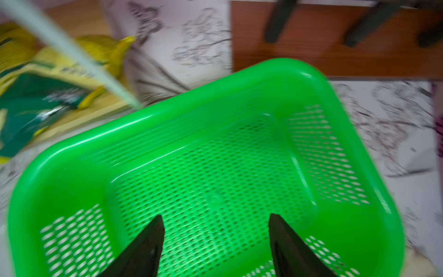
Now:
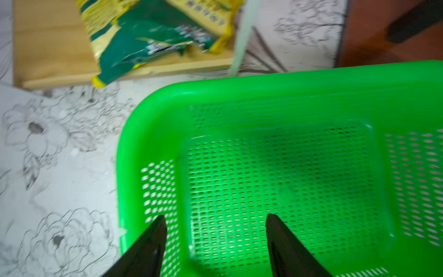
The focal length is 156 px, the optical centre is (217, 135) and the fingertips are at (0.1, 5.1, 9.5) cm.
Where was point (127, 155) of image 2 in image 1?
[18, 223]
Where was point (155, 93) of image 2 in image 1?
[40, 156]
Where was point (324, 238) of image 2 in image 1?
[259, 227]
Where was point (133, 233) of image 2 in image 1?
out of view
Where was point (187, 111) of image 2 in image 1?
[84, 160]
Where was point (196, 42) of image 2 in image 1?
[67, 103]
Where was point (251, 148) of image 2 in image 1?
[174, 168]
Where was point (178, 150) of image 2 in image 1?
[104, 193]
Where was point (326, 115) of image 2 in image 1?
[227, 120]
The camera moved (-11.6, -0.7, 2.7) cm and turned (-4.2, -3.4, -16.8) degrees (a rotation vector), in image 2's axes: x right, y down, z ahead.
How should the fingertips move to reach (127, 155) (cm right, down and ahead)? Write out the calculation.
Same point in image 1: (18, 223)
Lens distortion: small
With the camera's turn undone = (18, 223) rotated by (4.2, 3.4, 16.8) degrees = (31, 150)
Disparity in x = 31 − 127 = -96 px
Pixels from centre = 31 − 217 = -186 px
Depth = (focal length × move right − pixels from centre × move ahead) ÷ disparity = (156 × (-11.6) − (-186) × 2.7) ÷ (-96) = (-1809.6 − (-502.2)) ÷ (-96) = -1307.4 ÷ (-96) = 13.6 cm
Right of the camera ≈ -7.9 cm
Down from the camera ≈ 1.6 cm
Offset = (right, down, depth) − fingertips = (-7.9, 1.6, 13.6) − (0.1, 5.1, 9.5) = (-8.0, -3.5, 4.1) cm
Between the fingers? no
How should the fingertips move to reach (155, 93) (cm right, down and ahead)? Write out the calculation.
Same point in image 1: (40, 156)
Lens distortion: small
With the camera's turn undone = (40, 156) rotated by (4.2, 3.4, 16.8) degrees = (62, 96)
Disparity in x = 62 − 155 = -93 px
Pixels from centre = 62 − 217 = -155 px
Depth = (focal length × move right − pixels from centre × move ahead) ÷ disparity = (156 × (-11.6) − (-155) × 2.7) ÷ (-93) = (-1809.6 − (-418.5)) ÷ (-93) = -1391.1 ÷ (-93) = 15.0 cm
Right of the camera ≈ -6.0 cm
Down from the camera ≈ -3.8 cm
Offset = (right, down, depth) − fingertips = (-6.0, -3.8, 15.0) − (0.1, 5.1, 9.5) = (-6.1, -8.9, 5.5) cm
Between the fingers? no
